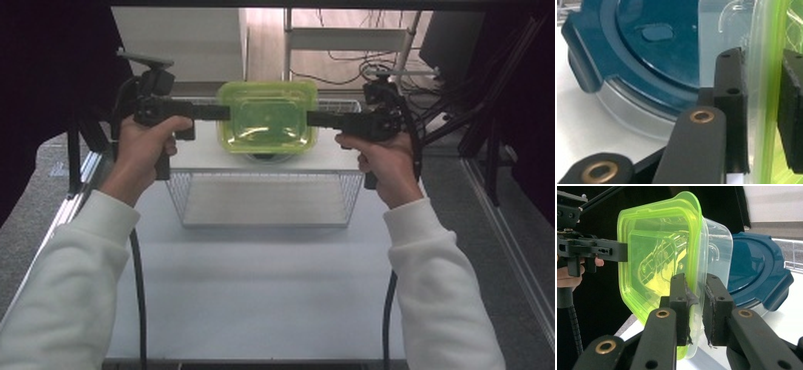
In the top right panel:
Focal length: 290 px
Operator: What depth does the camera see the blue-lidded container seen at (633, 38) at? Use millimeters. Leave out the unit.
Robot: 191
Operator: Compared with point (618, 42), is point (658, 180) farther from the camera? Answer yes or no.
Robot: No.
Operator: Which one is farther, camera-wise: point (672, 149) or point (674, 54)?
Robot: point (674, 54)
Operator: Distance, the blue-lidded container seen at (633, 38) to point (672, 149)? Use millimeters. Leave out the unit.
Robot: 135
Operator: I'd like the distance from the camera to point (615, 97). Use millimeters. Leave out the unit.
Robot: 179
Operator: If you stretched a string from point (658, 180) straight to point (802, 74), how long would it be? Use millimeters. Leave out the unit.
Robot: 56
